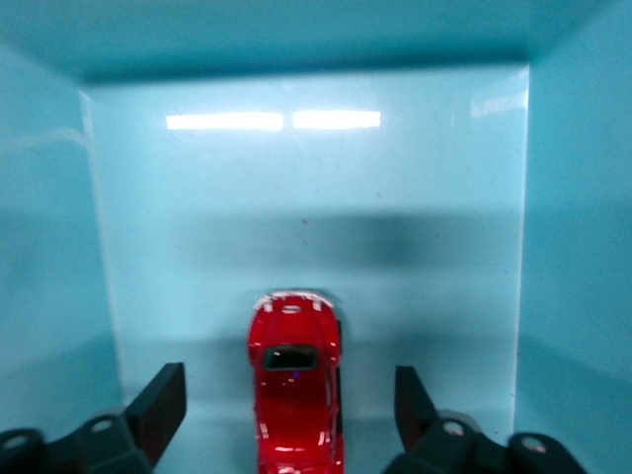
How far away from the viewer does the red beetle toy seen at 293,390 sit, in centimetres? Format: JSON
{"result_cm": 16.8}
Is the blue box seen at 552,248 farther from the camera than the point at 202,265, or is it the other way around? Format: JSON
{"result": "point at 202,265"}
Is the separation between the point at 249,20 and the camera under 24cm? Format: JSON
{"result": true}
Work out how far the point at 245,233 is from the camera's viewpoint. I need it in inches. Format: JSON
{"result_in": 7.7}
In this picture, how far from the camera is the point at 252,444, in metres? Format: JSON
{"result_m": 0.217}
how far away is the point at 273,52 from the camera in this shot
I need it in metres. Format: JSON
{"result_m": 0.164}
